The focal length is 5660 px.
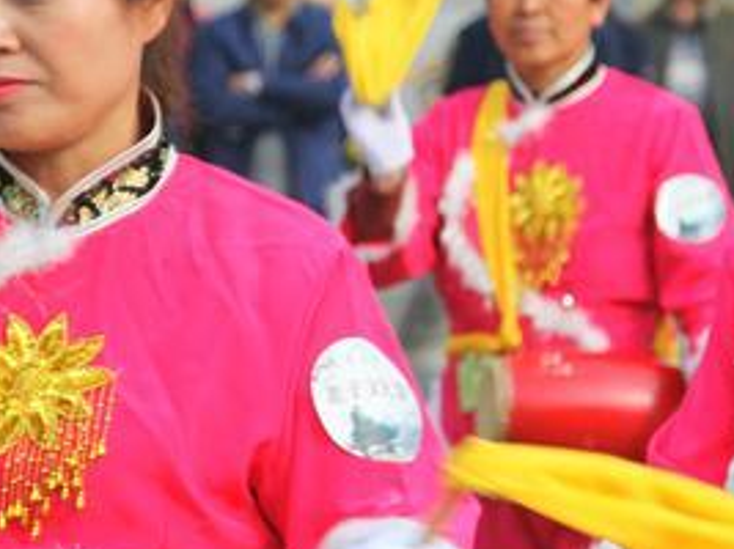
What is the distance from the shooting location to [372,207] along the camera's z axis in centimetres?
1039

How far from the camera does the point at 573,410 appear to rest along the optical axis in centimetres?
998

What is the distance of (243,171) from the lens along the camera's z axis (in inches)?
758

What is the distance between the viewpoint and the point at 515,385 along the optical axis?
10.1 metres

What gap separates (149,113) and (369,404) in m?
0.44

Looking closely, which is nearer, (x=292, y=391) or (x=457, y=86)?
(x=292, y=391)

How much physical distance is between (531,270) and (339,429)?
17.5 ft

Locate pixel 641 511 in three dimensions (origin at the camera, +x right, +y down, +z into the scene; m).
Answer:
(0.25, 0.22, 5.24)

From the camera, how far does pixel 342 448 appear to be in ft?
17.6

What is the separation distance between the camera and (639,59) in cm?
1896

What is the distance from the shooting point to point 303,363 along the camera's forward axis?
546 cm

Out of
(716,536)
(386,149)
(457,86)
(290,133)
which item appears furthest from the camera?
(290,133)

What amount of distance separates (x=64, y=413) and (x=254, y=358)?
0.62 ft

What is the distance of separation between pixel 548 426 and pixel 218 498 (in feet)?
15.2

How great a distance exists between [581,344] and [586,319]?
51 mm

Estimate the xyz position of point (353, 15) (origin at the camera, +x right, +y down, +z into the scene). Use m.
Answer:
(-0.02, -0.47, 10.26)

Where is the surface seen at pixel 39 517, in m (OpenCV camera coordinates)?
(-0.31, 0.23, 5.42)

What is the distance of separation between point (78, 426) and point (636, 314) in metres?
5.32

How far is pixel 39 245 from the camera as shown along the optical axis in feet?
18.2

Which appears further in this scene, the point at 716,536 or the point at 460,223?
the point at 460,223

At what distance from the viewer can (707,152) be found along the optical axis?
10.9m

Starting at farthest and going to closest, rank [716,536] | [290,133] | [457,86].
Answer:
[290,133] > [457,86] > [716,536]

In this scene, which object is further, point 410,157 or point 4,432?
point 410,157
